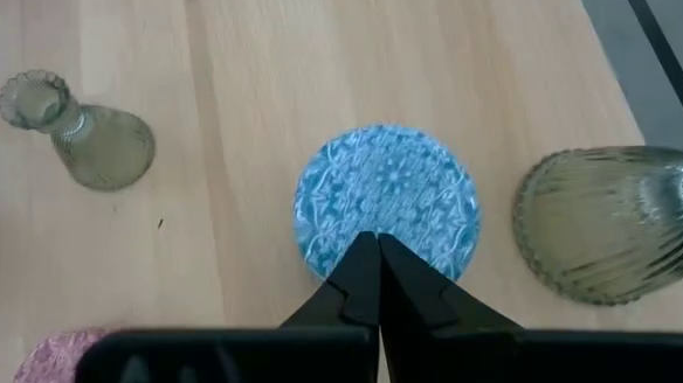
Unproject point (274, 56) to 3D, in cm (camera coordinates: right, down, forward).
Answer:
(-3.2, -6.4, 17.7)

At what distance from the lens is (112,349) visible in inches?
1.33

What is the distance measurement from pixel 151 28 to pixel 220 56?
0.722 feet

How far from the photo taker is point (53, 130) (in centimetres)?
25.0

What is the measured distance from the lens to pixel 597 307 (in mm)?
157

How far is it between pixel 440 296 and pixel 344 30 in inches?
5.96

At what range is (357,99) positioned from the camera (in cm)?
17.5

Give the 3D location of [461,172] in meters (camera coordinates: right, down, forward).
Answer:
(0.040, -0.006, 0.125)

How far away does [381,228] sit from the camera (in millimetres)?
120

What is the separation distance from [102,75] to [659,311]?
411 mm

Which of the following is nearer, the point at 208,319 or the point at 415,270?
the point at 415,270

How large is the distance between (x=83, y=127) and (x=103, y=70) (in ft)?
0.308

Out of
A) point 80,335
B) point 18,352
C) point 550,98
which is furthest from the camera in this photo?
point 18,352

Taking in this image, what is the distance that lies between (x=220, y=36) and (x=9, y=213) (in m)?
0.248

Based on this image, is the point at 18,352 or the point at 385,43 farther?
the point at 18,352

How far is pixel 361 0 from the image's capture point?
0.618 ft

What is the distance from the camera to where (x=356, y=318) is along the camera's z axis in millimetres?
61

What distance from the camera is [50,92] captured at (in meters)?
0.227

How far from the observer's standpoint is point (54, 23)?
1.106 feet

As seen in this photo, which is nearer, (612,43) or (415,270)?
(415,270)

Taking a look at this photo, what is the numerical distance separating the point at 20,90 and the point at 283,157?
181 mm

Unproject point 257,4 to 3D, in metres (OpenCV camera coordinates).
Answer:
(-0.041, -0.092, 0.184)

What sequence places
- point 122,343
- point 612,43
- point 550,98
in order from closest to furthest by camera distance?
point 122,343, point 550,98, point 612,43
